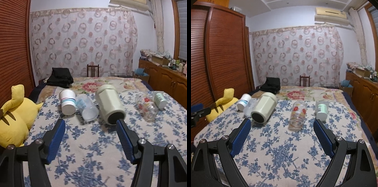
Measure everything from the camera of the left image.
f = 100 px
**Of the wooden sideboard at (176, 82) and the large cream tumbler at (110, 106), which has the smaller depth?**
The large cream tumbler

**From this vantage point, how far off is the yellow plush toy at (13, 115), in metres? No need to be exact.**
Approximately 0.45 m

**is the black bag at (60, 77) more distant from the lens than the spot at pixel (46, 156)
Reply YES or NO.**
YES

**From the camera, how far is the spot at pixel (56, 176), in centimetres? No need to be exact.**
Approximately 16 cm

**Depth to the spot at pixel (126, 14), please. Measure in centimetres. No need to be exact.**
Approximately 167 cm

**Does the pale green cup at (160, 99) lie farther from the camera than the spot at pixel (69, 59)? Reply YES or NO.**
NO

